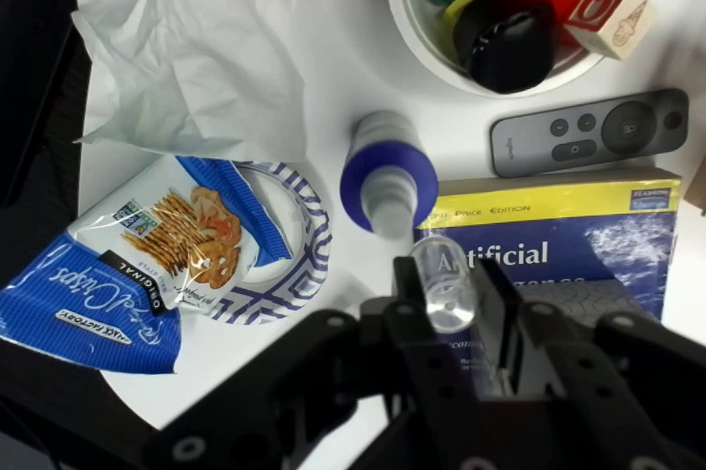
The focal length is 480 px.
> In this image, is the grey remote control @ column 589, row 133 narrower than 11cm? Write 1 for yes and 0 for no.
1
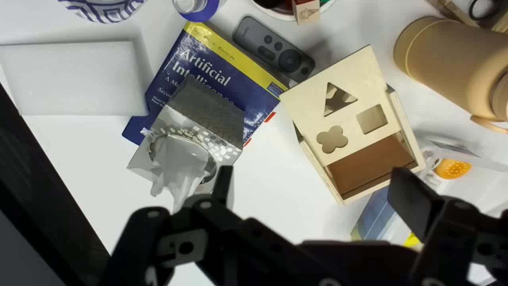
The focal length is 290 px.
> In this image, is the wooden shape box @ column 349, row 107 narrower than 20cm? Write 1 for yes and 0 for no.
1
